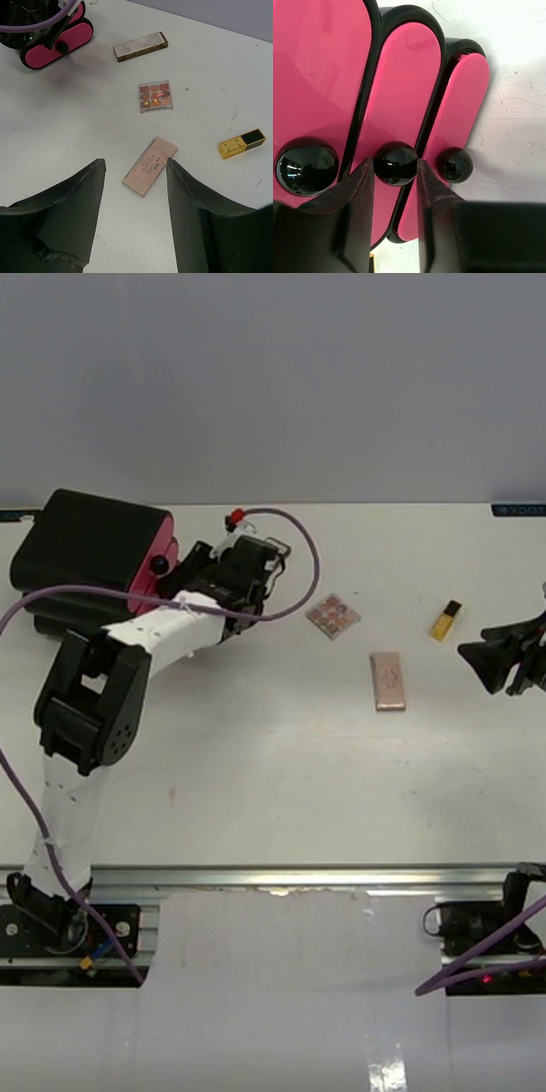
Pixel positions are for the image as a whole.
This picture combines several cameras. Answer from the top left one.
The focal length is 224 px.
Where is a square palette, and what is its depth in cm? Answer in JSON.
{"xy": [156, 96], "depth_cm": 46.0}
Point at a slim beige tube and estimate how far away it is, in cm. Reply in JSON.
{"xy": [140, 46], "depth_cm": 54.0}
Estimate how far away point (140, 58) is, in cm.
53.4
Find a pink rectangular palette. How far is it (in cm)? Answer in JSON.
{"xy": [149, 166], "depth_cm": 37.8}
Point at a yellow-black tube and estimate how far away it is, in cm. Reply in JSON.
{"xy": [241, 143], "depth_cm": 36.4}
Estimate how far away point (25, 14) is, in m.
0.302
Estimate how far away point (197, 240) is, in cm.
6.7
